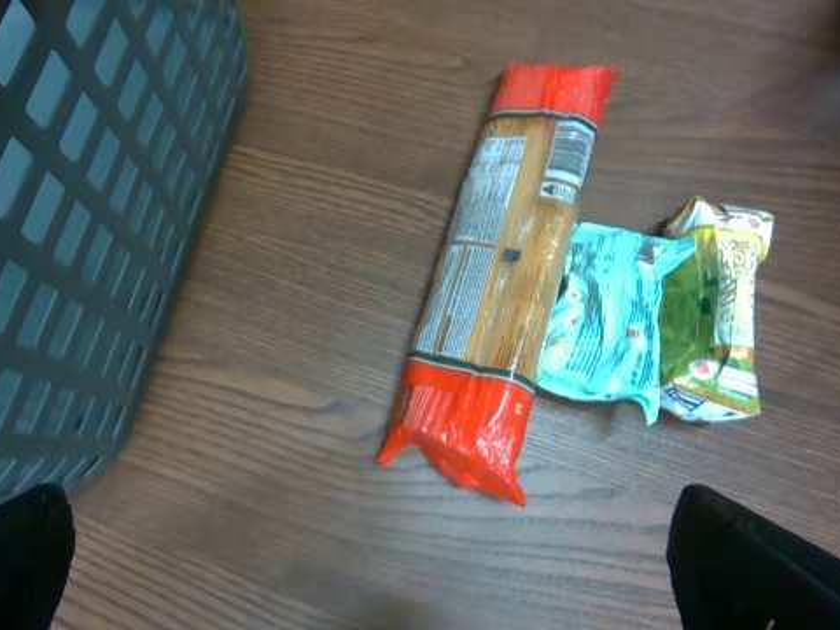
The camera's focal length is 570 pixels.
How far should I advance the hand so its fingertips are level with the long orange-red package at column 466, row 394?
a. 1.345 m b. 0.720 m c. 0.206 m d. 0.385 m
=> c
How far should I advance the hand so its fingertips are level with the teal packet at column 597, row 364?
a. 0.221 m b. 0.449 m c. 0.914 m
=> a
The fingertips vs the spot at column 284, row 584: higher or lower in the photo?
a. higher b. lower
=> a
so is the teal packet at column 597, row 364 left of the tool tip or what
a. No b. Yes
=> a
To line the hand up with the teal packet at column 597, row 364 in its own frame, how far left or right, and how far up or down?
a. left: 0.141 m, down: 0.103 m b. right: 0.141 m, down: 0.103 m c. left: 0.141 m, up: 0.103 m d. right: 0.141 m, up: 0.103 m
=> b
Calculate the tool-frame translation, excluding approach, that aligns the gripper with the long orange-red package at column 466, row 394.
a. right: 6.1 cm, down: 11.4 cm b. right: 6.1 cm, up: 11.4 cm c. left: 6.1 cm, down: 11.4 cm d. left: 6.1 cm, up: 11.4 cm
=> a
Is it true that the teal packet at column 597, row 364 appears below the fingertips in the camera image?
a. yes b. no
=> b
